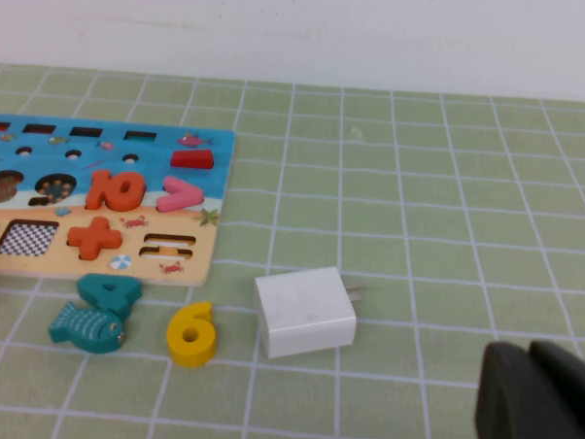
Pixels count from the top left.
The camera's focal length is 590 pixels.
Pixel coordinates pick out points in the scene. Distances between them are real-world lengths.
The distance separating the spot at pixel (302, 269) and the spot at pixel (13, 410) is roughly 0.195 m.
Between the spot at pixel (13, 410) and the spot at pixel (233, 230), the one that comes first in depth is the spot at pixel (13, 410).
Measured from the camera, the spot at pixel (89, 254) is 0.388 m away.
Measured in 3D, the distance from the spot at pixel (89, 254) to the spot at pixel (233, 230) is 0.102 m.
